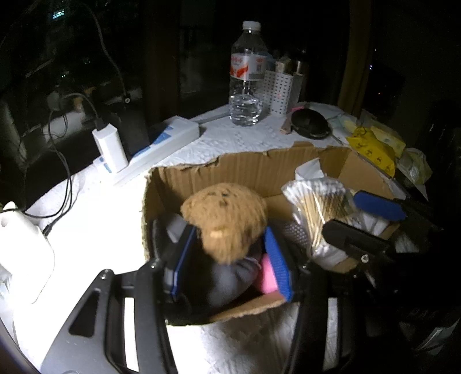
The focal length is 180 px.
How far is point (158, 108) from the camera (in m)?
0.346
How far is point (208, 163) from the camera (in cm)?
16.1
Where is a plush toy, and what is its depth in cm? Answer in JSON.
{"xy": [229, 213], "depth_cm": 10.6}
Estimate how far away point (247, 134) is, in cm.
33.2
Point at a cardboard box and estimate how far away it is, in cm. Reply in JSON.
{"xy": [264, 172], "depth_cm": 18.8}
